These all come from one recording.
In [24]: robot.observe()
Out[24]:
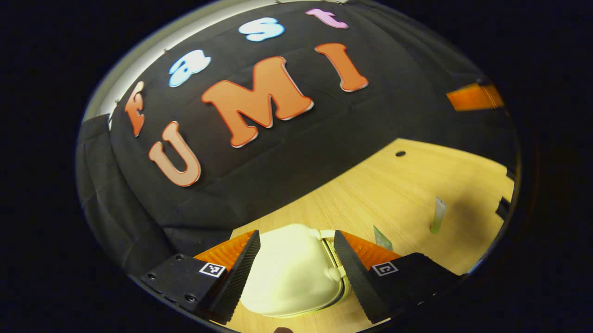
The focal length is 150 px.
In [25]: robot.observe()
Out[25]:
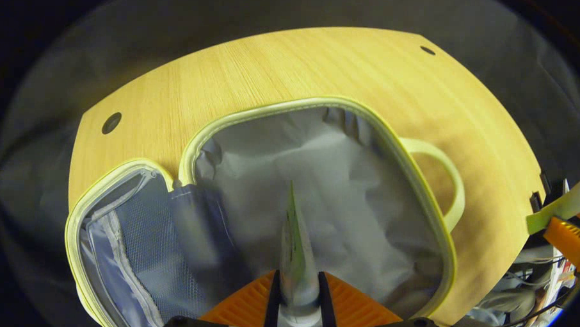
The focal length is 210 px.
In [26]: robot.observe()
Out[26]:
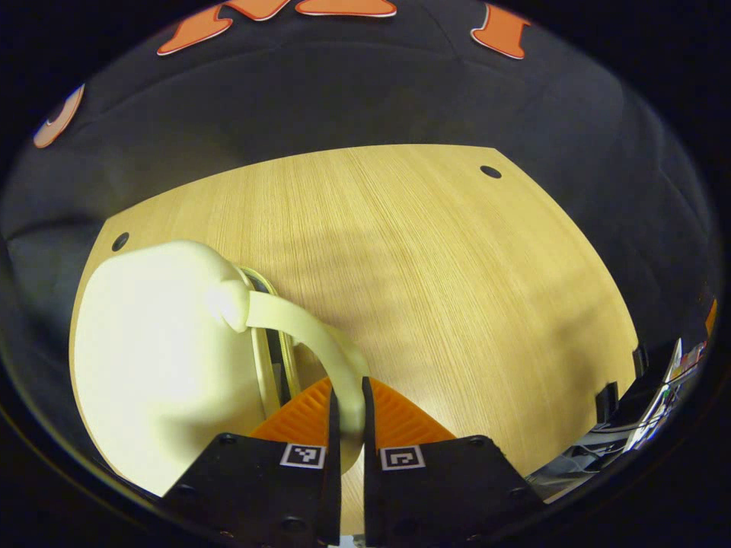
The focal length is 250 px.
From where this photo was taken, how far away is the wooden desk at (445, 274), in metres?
0.289 m
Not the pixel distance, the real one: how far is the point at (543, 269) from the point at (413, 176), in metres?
0.282 m
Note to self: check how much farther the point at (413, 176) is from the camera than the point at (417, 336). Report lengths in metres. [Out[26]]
0.156 m
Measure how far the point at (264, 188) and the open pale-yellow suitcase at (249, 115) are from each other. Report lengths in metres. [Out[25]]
0.098 m
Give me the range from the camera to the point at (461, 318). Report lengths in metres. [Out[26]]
0.256 m
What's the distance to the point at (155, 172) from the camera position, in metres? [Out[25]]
0.187 m
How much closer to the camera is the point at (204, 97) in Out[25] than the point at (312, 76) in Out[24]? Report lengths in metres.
0.175 m
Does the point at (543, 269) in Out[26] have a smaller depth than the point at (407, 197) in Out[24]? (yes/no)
Yes
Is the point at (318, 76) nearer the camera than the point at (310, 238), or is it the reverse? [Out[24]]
The point at (310, 238)
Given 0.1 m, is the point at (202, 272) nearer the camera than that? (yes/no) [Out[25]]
No
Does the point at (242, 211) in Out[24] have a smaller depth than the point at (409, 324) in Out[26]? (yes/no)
No
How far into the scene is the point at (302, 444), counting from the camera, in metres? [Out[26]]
0.067 m
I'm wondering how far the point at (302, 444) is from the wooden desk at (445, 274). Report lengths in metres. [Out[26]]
0.263 m
